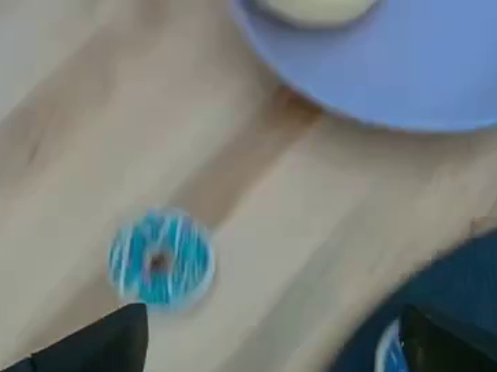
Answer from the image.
Question: fingertips to the small blue donut at column 162, row 264, forward component along the tool axis only? Use m. Number only.
Answer: 0.096

Question: Sideways and up-down adjustment to point the claw at the lavender plate at column 445, row 64? Use m.
Answer: 0.100 right / 0.067 up

Question: Tell me which way, left or right, the TCP should go for the small blue donut at column 162, row 264.
Answer: left

Question: Does the TCP fall short of the lavender plate at column 445, row 64 after 0.07 metres along its heading?
Answer: Yes

